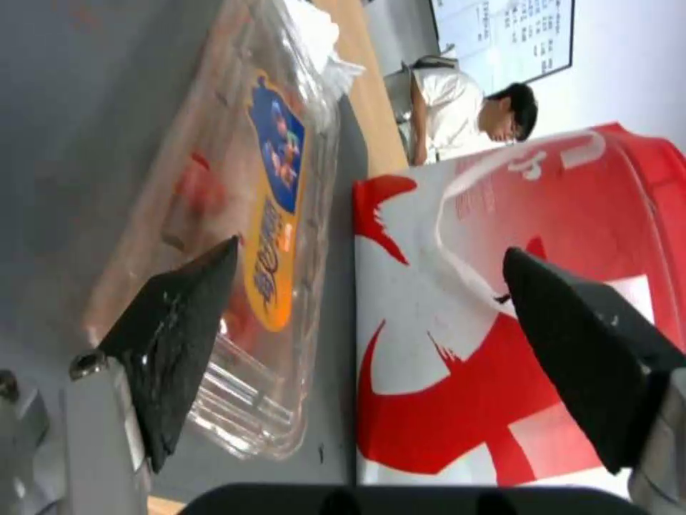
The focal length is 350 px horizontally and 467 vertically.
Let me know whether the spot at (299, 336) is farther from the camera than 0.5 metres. Nope.
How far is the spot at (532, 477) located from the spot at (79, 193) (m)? roughly 0.303 metres
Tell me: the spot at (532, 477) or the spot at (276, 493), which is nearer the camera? It's the spot at (276, 493).
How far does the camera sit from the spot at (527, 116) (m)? Estimated at 1.943 metres.
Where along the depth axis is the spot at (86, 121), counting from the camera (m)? 0.144 metres from the camera.
